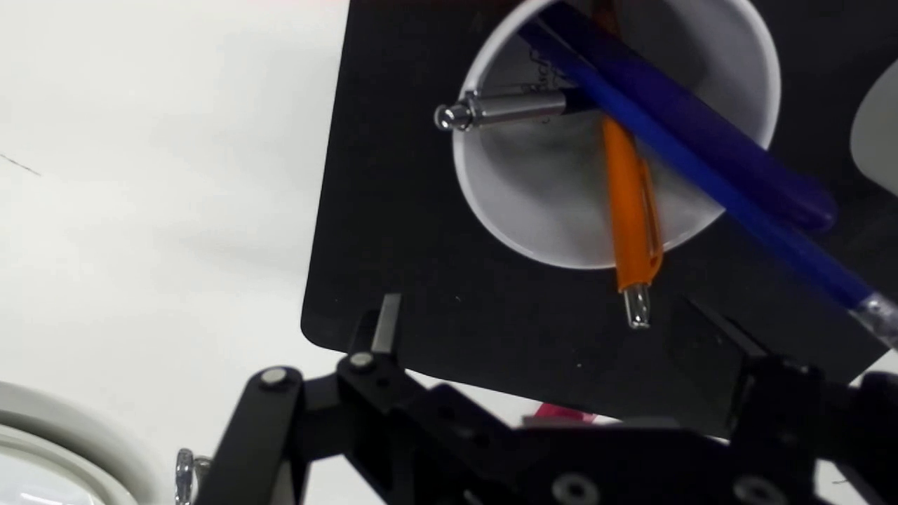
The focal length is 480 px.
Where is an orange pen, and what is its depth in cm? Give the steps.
Location: (631, 195)
Endpoints: (621, 126), (648, 326)
Span in the image = √((648 − 621)² + (326 − 126)²) = 202 px
True span ≈ 6.6 cm
Distance from the camera = focal length × true span / span in the image = 480 × 6.6 / 202 = 15.7 cm
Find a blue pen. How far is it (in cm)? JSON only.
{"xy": [787, 193], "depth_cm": 12.2}
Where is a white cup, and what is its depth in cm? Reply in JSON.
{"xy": [528, 163], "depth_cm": 20.1}
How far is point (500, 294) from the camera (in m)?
0.298
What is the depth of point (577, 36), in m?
0.160
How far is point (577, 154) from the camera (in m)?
0.210
